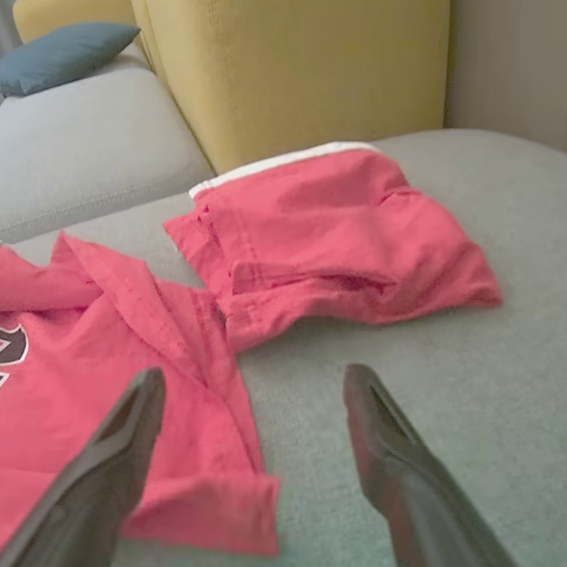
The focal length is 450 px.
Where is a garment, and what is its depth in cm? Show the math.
Position in the image: (313, 238)
Edge pixels: (190, 263), (453, 217)
Apparent size = sqrt((453 - 190)**2 + (263 - 217)**2) = 267 px
True size ~ 15.7 cm
Distance = focal length * true size / apparent size = 450 * 15.7 / 267 = 26.5 cm
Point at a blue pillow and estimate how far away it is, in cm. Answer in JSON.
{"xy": [55, 59], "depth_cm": 143.3}
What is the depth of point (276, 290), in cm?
22.5
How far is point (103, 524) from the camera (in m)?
0.074
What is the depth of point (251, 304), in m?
0.226
